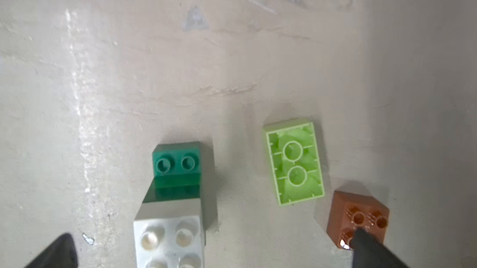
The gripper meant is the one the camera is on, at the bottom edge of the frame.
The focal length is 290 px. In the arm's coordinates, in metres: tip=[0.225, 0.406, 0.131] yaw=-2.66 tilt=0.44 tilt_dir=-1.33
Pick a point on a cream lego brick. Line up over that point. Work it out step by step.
Cream lego brick: pixel (169, 251)
Going straight down, the gripper lands at: (199, 167)
Gap right in the picture ~ -0.017 m
Gap up in the picture ~ -0.022 m
Picture right, in the arm's axes = (cos(yaw), sin(yaw)) = (cos(-2.66), sin(-2.66)) = (-0.886, -0.463)
Picture up, in the arm's axes = (-sin(yaw), cos(yaw)) = (0.463, -0.886)
Move = gap right * picture right + gap up * picture up = -0.017 * (-0.886, -0.463) + (-0.022) * (0.463, -0.886) = (0.005, 0.027) m
Target = tip + move = (0.225, 0.406) + (0.005, 0.027) = (0.230, 0.433) m
Distance to move = sqrt(0.005**2 + 0.027**2) = 0.027 m
Lined up before moving (within 0.02 m)? 0.027 >= 0.02, so no
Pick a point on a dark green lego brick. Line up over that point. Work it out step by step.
Dark green lego brick: pixel (178, 166)
Going straight down, the gripper lands at: (199, 167)
Gap right in the picture ~ -0.014 m
Gap up in the picture ~ 0.001 m
Picture right, in the arm's axes = (cos(yaw), sin(yaw)) = (cos(-2.66), sin(-2.66)) = (-0.886, -0.463)
Picture up, in the arm's axes = (-sin(yaw), cos(yaw)) = (0.463, -0.886)
Move = gap right * picture right + gap up * picture up = -0.014 * (-0.886, -0.463) + 0.001 * (0.463, -0.886) = (0.013, 0.006) m
Target = tip + move = (0.225, 0.406) + (0.013, 0.006) = (0.238, 0.412) m
Distance to move = sqrt(0.013**2 + 0.006**2) = 0.014 m
Lined up before moving (within 0.02 m)? 0.014 < 0.02, so yes
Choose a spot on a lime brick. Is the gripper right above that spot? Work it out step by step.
Lime brick: pixel (296, 163)
Going straight down, the gripper lands at: (199, 167)
Gap right in the picture ~ 0.065 m
Gap up in the picture ~ 0.001 m
Picture right, in the arm's axes = (cos(yaw), sin(yaw)) = (cos(-2.66), sin(-2.66)) = (-0.886, -0.463)
Picture up, in the arm's axes = (-sin(yaw), cos(yaw)) = (0.463, -0.886)
Move = gap right * picture right + gap up * picture up = 0.065 * (-0.886, -0.463) + 0.001 * (0.463, -0.886) = (-0.057, -0.031) m
Target = tip + move = (0.225, 0.406) + (-0.057, -0.031) = (0.168, 0.375) m
Distance to move = sqrt((-0.057)**2 + (-0.031)**2) = 0.065 m
Lined up (within 0.02 m)? 0.065 >= 0.02, so no
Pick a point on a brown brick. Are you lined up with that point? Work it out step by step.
Brown brick: pixel (357, 216)
Going straight down, the gripper lands at: (199, 167)
Gap right in the picture ~ 0.108 m
Gap up in the picture ~ -0.033 m
Picture right, in the arm's axes = (cos(yaw), sin(yaw)) = (cos(-2.66), sin(-2.66)) = (-0.886, -0.463)
Picture up, in the arm's axes = (-sin(yaw), cos(yaw)) = (0.463, -0.886)
Move = gap right * picture right + gap up * picture up = 0.108 * (-0.886, -0.463) + (-0.033) * (0.463, -0.886) = (-0.111, -0.021) m
Target = tip + move = (0.225, 0.406) + (-0.111, -0.021) = (0.114, 0.385) m
Distance to move = sqrt((-0.111)**2 + (-0.021)**2) = 0.113 m
Lined up (within 0.02 m)? 0.113 >= 0.02, so no
